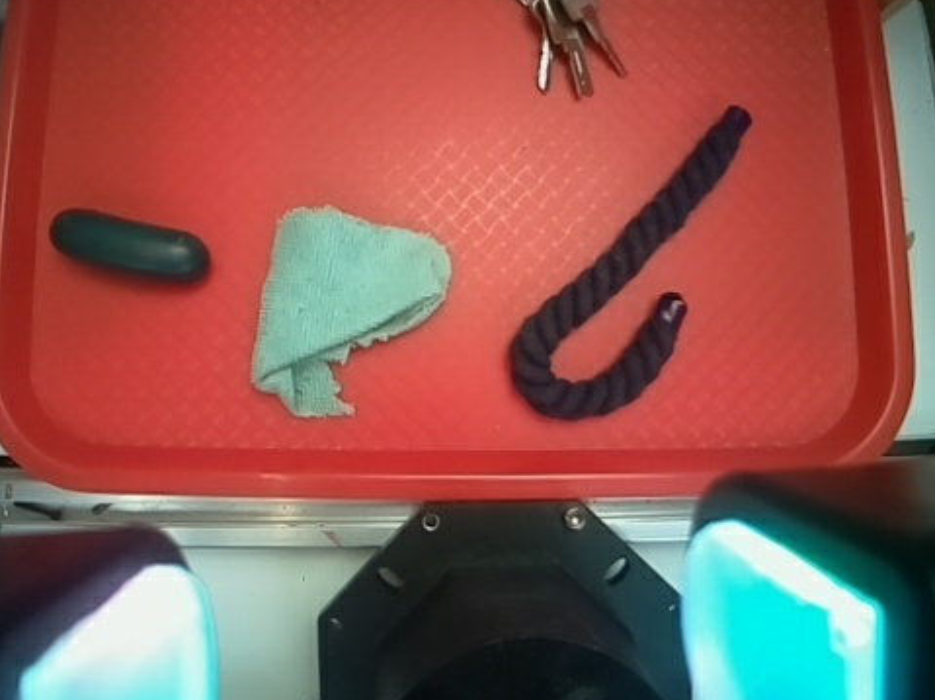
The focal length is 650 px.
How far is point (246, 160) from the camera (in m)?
0.293
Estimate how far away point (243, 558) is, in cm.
27.9
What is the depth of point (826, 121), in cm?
29.6
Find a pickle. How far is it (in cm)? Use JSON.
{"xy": [129, 246], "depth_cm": 27.4}
